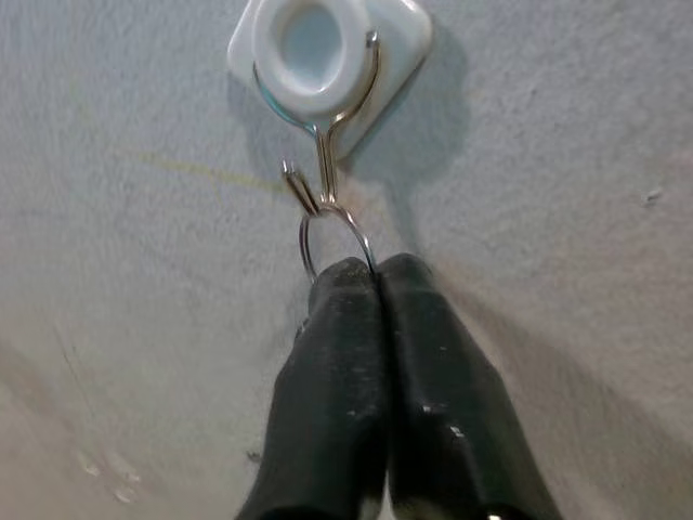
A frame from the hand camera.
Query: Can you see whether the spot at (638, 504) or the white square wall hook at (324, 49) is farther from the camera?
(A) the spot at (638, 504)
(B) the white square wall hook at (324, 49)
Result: A
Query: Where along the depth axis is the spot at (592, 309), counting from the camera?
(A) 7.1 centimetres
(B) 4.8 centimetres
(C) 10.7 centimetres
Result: C
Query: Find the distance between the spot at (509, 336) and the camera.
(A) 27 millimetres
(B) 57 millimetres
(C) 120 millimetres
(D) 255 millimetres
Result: C
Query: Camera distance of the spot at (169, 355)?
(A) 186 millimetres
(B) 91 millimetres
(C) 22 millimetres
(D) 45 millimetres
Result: A
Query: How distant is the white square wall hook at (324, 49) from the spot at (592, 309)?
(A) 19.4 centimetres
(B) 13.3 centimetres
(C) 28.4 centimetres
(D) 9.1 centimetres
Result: D
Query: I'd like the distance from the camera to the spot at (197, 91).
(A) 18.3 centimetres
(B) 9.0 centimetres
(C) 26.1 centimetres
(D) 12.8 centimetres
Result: D
